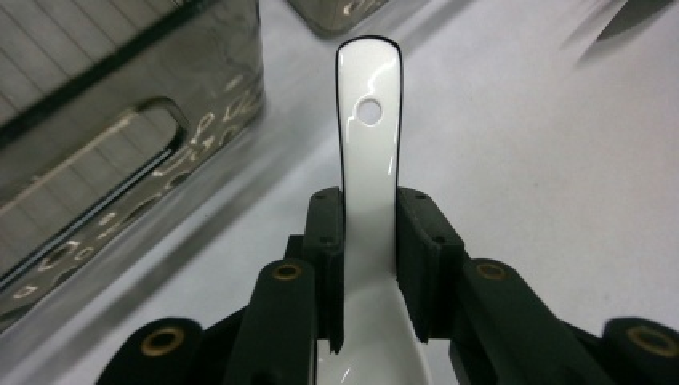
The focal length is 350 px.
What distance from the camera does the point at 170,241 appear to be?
0.419 ft

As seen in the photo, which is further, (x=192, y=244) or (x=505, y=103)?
(x=505, y=103)

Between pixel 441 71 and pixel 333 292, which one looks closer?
pixel 333 292

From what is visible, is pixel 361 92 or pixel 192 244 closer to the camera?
pixel 361 92

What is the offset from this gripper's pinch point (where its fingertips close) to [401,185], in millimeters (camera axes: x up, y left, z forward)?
(11, -16, 31)

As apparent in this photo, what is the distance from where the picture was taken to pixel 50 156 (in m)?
0.064

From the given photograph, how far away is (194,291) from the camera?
0.415 ft

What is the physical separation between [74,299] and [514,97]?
0.639 ft

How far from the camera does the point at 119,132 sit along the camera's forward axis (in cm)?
7.5

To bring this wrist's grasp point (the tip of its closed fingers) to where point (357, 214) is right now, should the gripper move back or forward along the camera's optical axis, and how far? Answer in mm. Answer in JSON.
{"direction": "back", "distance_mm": 27}

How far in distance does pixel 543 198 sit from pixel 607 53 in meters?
0.085

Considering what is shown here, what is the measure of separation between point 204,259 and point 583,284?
0.518 feet

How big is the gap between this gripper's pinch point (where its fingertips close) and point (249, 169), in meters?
0.053

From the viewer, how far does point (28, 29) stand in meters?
0.129

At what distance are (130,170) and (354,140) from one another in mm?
60

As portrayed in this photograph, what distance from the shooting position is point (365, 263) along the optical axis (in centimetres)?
8.8

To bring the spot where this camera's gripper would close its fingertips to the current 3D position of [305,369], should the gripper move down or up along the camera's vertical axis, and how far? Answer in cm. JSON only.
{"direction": "down", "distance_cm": 1.6}

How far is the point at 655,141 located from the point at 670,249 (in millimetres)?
51

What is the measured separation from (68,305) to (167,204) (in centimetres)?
4.7

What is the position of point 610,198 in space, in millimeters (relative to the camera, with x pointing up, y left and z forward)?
(-2, -124, 158)

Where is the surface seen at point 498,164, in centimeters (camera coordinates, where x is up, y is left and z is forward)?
(1.2, -7.0, 15.3)

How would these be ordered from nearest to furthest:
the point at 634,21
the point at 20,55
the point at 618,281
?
the point at 20,55 → the point at 618,281 → the point at 634,21

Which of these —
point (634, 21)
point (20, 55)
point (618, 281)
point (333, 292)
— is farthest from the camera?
point (634, 21)

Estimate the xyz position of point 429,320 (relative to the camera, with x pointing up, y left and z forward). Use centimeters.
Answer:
(-2.7, -1.9, 7.3)

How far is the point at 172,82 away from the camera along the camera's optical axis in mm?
75

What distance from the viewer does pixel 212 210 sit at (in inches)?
5.19

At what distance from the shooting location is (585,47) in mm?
170
